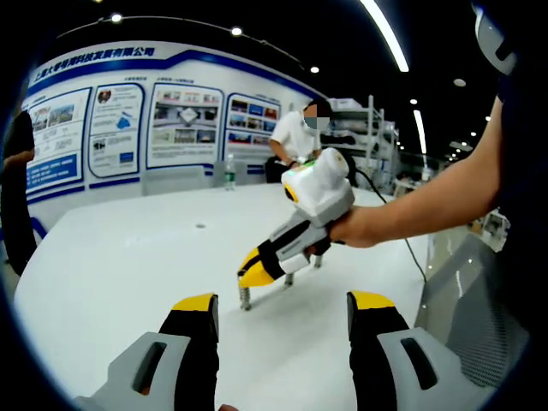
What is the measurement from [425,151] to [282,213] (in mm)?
5229

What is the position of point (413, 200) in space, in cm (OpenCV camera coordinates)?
(16.5, -1.2, 17.8)

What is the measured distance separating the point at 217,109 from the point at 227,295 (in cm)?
243.3

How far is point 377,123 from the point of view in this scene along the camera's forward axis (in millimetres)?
2633

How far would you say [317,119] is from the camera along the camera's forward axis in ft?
4.632

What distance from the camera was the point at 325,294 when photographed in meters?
0.298

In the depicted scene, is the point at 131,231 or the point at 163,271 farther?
the point at 131,231

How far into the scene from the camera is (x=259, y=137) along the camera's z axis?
8.727 ft

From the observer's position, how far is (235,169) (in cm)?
225.3

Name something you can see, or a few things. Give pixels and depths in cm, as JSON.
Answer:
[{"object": "short upright metal pin", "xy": [246, 298], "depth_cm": 24.5}]

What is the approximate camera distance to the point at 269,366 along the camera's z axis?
158 millimetres

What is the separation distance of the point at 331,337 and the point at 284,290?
12.5 cm

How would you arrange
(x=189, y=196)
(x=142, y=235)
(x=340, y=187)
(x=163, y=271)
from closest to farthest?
(x=340, y=187)
(x=163, y=271)
(x=142, y=235)
(x=189, y=196)

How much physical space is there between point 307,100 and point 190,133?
2.372 metres

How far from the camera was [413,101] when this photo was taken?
2915 mm

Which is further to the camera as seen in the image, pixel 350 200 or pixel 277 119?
pixel 277 119

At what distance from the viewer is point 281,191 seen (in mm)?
1201

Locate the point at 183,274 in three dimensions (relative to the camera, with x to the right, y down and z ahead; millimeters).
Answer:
(-187, 127, 309)
